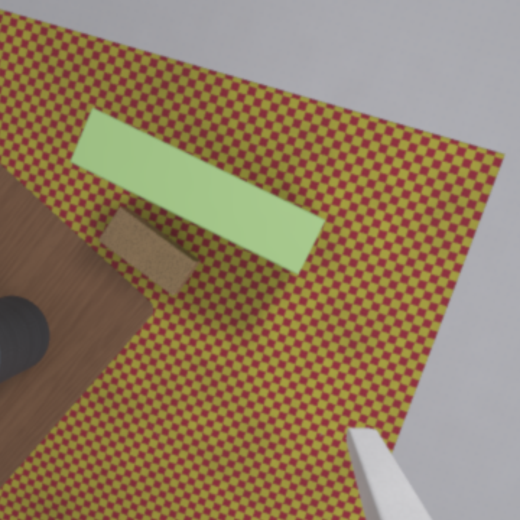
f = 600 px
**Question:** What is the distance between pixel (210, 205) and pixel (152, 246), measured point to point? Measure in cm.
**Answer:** 24.1

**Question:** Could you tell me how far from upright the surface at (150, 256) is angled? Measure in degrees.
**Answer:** 90

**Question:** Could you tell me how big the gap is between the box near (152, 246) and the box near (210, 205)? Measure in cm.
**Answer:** 4.3

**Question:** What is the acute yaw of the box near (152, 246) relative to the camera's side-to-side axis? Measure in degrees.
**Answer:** 36

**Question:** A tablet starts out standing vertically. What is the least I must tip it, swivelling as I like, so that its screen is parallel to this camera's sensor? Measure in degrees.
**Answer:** 83

